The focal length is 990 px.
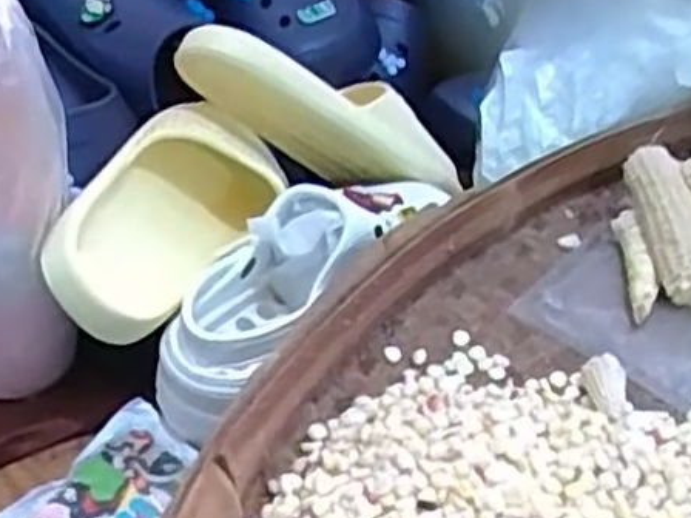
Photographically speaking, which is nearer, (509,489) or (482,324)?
(509,489)

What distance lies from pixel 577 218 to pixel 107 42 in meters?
0.360

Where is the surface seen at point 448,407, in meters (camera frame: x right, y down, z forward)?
(0.056, 0.081, 0.541)

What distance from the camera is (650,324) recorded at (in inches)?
24.38

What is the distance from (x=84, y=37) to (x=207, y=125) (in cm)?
13.6

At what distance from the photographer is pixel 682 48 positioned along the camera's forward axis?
70.8cm

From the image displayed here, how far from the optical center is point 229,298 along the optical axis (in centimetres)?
60.5

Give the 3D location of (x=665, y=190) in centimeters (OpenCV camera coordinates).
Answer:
(20.4, -4.4, 63.4)

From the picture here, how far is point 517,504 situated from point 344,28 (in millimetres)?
414

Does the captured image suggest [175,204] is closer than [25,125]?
No

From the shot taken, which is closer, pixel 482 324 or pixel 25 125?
pixel 25 125

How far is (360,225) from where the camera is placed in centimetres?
59.3

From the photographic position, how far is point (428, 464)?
496 mm

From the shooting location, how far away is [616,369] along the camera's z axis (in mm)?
571

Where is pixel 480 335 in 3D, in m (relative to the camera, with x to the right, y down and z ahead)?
(0.083, 0.047, 0.615)

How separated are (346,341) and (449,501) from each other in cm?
10.8

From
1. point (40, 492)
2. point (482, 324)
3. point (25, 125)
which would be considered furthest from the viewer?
point (482, 324)

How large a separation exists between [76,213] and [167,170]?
0.329 ft

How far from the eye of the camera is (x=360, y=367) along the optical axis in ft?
1.873

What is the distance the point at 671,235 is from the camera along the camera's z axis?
2.056 ft

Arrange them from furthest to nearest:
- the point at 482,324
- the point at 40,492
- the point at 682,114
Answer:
the point at 682,114 > the point at 482,324 > the point at 40,492

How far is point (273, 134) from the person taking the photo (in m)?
0.701

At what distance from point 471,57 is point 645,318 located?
343mm
